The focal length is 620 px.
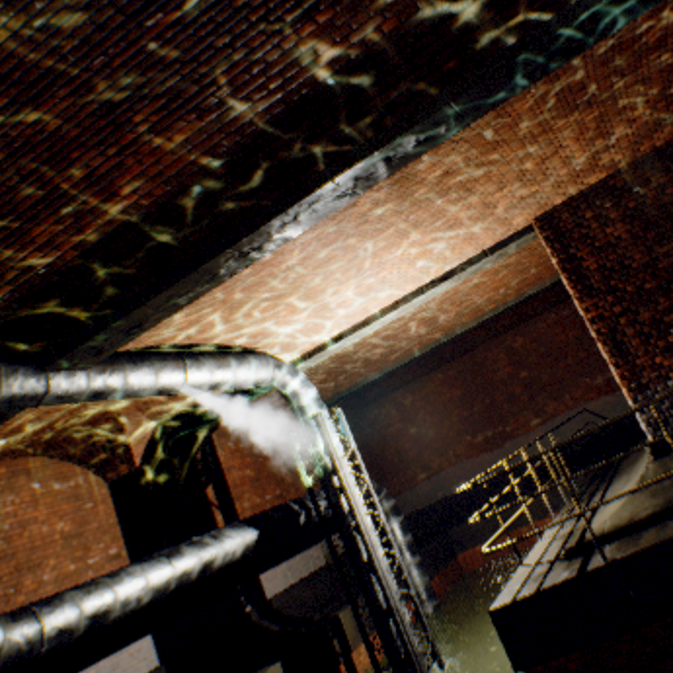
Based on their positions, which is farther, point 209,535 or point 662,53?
point 209,535

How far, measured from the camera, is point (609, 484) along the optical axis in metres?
10.7

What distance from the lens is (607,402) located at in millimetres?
17960

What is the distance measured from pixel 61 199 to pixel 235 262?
67.1 inches

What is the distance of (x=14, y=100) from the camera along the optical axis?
163 inches

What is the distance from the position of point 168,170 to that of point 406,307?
20.4ft

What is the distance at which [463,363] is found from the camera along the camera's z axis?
20.3 metres

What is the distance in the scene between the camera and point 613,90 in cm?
692

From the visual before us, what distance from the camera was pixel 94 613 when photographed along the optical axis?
28.5ft

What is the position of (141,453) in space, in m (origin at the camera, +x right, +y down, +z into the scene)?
(-3.48, 2.07, 12.70)

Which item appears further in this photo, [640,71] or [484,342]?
[484,342]

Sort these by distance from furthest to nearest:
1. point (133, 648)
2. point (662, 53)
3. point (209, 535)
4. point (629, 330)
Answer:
point (133, 648), point (209, 535), point (629, 330), point (662, 53)

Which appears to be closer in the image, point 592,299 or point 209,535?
point 592,299

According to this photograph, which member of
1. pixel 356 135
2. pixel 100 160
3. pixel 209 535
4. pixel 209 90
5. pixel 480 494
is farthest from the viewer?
pixel 480 494

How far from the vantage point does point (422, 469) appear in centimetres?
2095

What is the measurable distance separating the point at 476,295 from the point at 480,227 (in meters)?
4.85

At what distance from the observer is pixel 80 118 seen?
447cm

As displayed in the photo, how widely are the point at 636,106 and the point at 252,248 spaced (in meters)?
5.35

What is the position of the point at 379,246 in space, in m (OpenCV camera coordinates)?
(0.66, -1.32, 8.91)

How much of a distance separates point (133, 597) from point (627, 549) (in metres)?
6.36

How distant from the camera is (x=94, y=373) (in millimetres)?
7839

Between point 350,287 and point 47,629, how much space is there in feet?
18.3

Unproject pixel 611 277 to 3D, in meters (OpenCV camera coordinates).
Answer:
(4.14, -0.88, 8.79)
